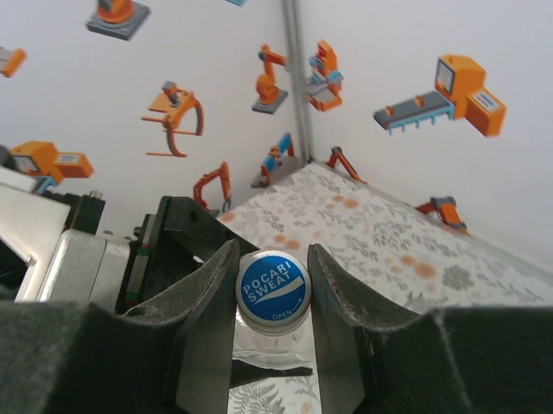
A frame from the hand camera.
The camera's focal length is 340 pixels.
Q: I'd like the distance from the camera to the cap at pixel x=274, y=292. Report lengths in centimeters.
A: 12.3 cm
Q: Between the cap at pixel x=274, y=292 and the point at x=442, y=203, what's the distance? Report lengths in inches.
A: 30.5 in
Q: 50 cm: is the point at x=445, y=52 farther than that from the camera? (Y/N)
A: Y
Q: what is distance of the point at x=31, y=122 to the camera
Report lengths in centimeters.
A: 63.5 cm
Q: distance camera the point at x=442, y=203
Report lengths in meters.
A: 0.794 m
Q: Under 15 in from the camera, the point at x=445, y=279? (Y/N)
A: N
